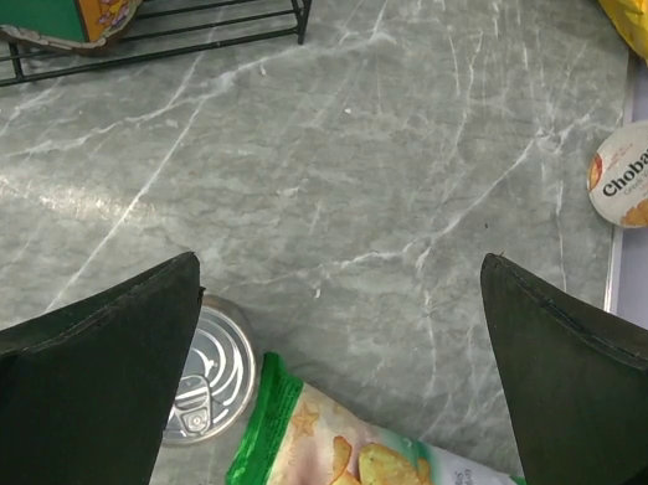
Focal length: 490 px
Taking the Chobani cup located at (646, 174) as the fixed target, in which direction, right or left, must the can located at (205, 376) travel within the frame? right
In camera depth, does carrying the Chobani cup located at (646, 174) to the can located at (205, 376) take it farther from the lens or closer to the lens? closer
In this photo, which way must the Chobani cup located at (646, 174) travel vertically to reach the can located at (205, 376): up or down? down
